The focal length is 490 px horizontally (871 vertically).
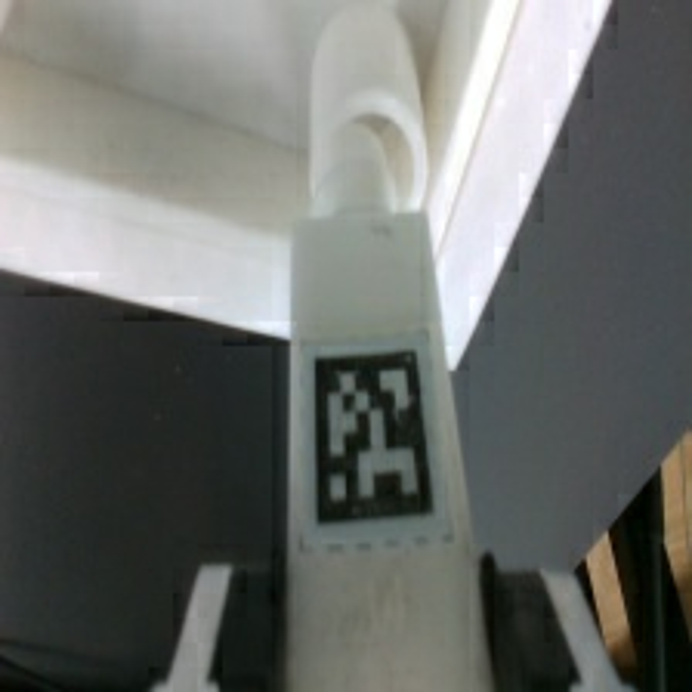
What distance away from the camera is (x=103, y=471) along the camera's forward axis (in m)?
0.254

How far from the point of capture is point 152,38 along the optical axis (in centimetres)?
14.9

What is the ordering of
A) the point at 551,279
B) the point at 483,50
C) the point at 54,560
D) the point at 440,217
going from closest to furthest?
the point at 483,50, the point at 440,217, the point at 551,279, the point at 54,560

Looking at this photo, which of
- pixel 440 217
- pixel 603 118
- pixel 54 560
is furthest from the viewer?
pixel 54 560

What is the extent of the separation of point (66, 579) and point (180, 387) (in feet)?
0.488

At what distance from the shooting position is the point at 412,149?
0.450 ft

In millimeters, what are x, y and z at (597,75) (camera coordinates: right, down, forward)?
(81, -49, 160)

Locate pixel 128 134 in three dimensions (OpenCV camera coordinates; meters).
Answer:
(-0.068, -0.036, 0.150)

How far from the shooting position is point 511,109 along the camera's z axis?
132 mm

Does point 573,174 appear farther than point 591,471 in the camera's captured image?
No

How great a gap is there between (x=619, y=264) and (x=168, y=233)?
0.173 meters

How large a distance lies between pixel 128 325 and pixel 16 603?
0.658ft

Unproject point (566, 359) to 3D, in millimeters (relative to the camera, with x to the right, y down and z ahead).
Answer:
(100, 5, 226)

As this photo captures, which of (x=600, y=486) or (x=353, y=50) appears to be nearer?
(x=353, y=50)

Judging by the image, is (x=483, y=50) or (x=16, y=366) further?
(x=16, y=366)

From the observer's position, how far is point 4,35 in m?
0.145

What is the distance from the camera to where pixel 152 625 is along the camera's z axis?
345mm

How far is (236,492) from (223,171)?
13.9cm

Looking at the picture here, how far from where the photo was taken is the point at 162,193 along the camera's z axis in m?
0.146

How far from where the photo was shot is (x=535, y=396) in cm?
23.9

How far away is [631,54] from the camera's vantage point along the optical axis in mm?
157

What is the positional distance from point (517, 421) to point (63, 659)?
1.121 feet

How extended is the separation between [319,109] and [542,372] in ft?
0.467
